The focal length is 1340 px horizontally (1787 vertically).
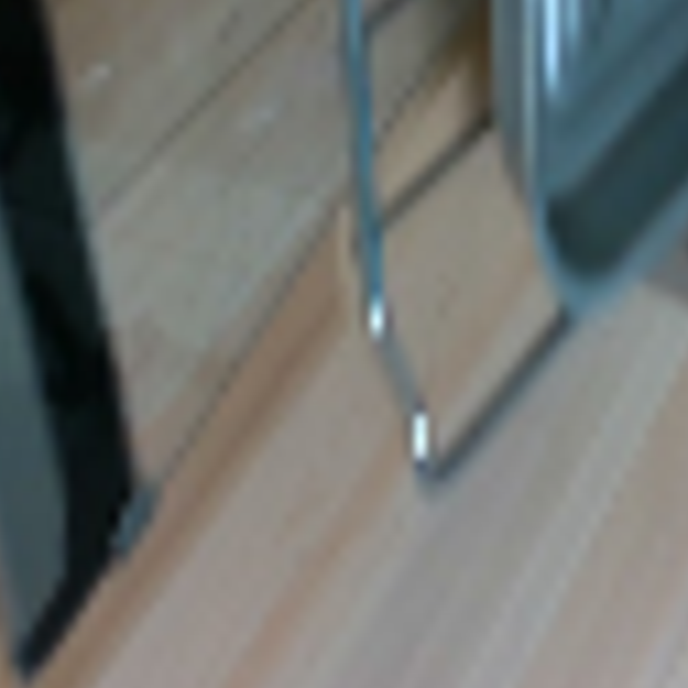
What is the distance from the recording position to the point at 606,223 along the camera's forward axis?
0.709ft

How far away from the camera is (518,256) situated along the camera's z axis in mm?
419

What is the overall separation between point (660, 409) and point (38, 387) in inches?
15.53

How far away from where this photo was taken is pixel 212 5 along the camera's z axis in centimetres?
26.8

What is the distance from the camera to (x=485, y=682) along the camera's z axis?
46.8 centimetres

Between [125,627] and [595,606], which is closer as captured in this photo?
[125,627]

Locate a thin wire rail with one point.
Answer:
[354,49]

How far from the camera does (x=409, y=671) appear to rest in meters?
0.416

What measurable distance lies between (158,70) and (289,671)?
145 mm

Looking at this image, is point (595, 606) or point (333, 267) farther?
point (595, 606)

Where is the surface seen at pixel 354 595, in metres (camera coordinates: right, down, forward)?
(0.003, 0.052, 0.378)

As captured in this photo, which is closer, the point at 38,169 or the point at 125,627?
the point at 38,169

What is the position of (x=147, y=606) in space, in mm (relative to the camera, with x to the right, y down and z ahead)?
(-43, 43, 303)

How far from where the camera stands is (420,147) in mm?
350

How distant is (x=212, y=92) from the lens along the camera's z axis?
27.4 cm

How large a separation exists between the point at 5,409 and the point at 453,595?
0.822 feet

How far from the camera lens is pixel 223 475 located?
0.315 meters

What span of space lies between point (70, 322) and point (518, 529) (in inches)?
10.97
